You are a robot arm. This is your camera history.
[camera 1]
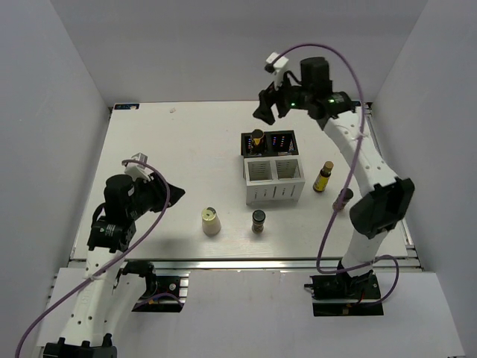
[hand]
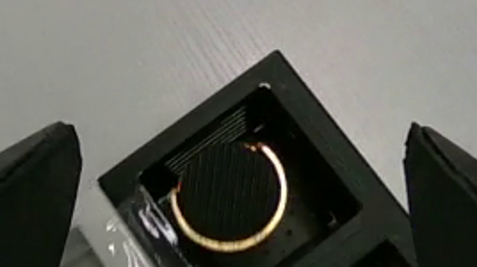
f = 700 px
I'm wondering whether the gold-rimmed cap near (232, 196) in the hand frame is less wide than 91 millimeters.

Yes.

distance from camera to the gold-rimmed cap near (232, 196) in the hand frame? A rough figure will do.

Estimated at 261 millimeters.

